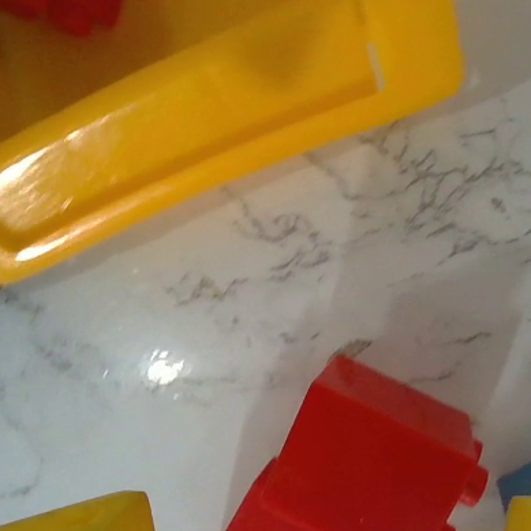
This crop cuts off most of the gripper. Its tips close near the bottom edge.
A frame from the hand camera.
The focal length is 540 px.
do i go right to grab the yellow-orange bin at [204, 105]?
nope
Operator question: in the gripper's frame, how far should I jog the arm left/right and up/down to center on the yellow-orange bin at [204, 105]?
left 2.5 centimeters, then up 6.5 centimeters
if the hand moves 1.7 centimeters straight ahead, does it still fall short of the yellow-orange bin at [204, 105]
yep
